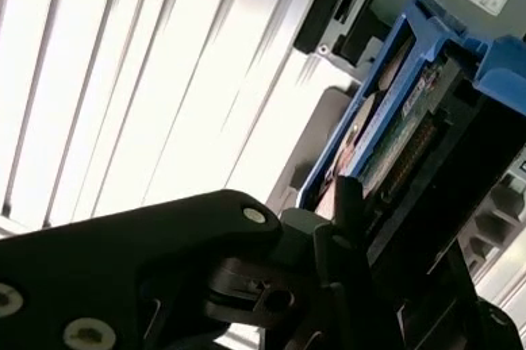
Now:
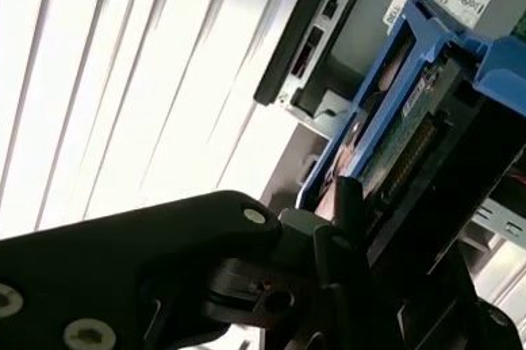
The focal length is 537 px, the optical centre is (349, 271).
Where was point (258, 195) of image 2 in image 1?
[279, 171]
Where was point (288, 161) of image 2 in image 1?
[313, 132]
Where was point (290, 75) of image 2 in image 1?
[332, 20]
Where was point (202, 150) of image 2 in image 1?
[223, 121]
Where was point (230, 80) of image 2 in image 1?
[254, 46]
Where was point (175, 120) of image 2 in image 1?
[196, 90]
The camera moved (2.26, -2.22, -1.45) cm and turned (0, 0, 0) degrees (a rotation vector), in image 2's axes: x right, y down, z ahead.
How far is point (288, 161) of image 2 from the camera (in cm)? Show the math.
Match in image 1: (313, 132)
Lens distortion: small
With the camera's turn undone = (313, 132) rotated by (0, 0, 0) degrees = (313, 132)
Shift in y = 132 - 161 = -29 px
Pixels from centre = 132 - 271 = -139 px
Depth = (focal length * move down - pixels from centre * move ahead) / shift = (537 * (-2.22) - (-139) * (-1.45)) / (-29) = (-1192.14 - 201.55) / (-29) = -1393.69 / (-29) = 48.1 cm
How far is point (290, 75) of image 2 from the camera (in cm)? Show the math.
Match in image 1: (332, 20)
Lens distortion: small
With the camera's turn undone = (332, 20) rotated by (0, 0, 0) degrees = (332, 20)
Shift in y = 20 - 75 = -55 px
Pixels from centre = 20 - 271 = -251 px
Depth = (focal length * move down - pixels from centre * move ahead) / shift = (537 * (-2.22) - (-251) * (-1.45)) / (-55) = (-1192.14 - 363.95) / (-55) = -1556.09 / (-55) = 28.3 cm
